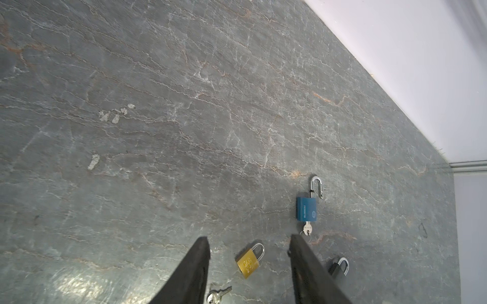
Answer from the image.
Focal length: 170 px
Camera view: the small black padlock at pixel (337,272) left or right of the gripper? Right.
Camera view: the key at pixel (215,293) left or right of the gripper? Left.
Work out how much the end effector should move sideways and vertically to point at the gold padlock at pixel (247,262). 0.3 cm to the right, then 13.6 cm down.
